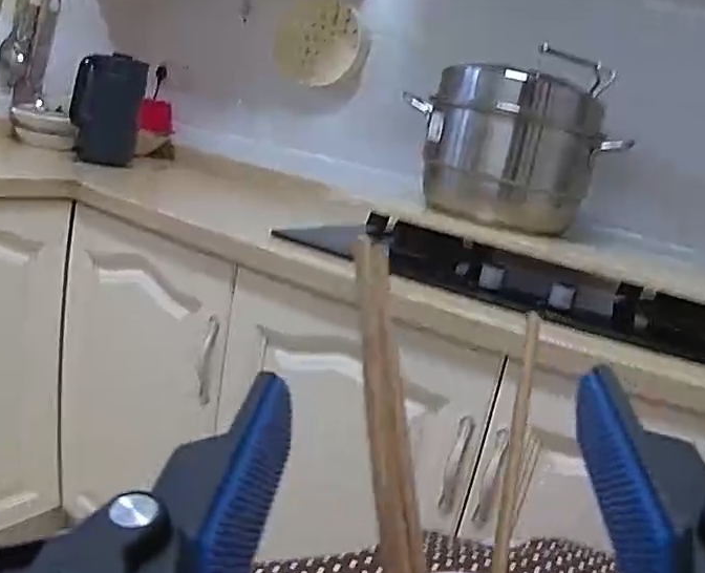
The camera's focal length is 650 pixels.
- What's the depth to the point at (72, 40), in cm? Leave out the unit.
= 152.7
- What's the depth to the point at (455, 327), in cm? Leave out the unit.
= 75.5
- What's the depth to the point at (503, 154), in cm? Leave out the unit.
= 92.2
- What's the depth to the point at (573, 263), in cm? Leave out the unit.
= 81.7
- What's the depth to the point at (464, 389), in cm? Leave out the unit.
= 76.5
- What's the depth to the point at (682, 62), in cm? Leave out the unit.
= 105.9
